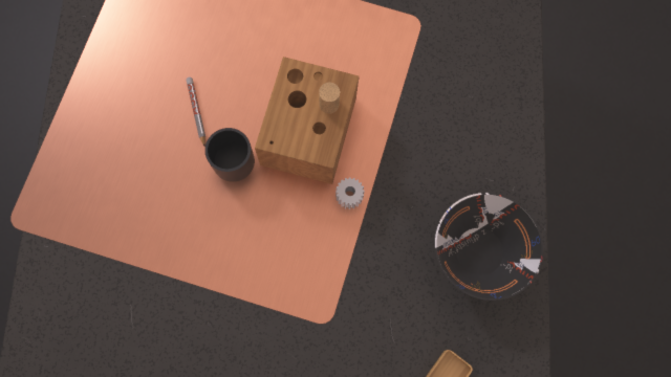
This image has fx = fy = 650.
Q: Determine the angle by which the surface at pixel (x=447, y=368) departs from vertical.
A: 90 degrees
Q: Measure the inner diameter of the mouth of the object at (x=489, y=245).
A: 12cm
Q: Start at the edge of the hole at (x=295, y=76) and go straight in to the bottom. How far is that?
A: 1cm
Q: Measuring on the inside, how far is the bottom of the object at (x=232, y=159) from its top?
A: 5cm
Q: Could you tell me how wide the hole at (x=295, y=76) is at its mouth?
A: 2cm
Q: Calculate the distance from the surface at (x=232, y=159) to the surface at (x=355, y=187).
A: 16cm
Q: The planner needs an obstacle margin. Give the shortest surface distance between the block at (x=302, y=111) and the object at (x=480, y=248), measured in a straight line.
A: 13cm
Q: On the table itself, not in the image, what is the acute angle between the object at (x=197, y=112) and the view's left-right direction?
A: 75 degrees
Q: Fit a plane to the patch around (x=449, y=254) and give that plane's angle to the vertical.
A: 38 degrees
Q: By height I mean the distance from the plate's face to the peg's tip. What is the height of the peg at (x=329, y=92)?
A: 4cm
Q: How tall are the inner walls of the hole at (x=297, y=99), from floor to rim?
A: 4cm
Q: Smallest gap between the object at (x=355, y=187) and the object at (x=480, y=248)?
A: 10cm
